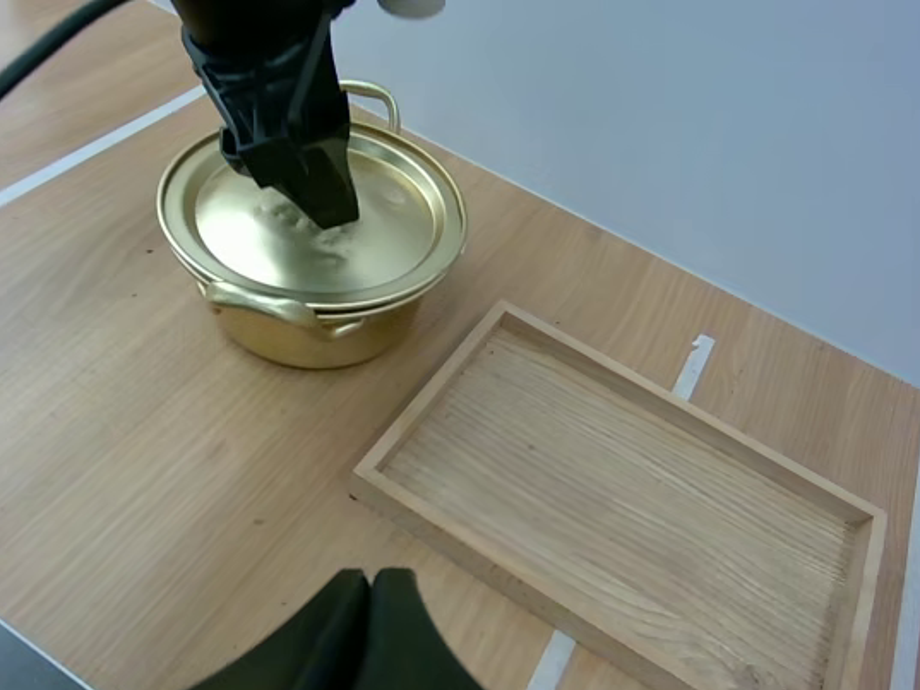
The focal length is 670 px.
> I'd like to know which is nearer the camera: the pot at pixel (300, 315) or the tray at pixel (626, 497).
the pot
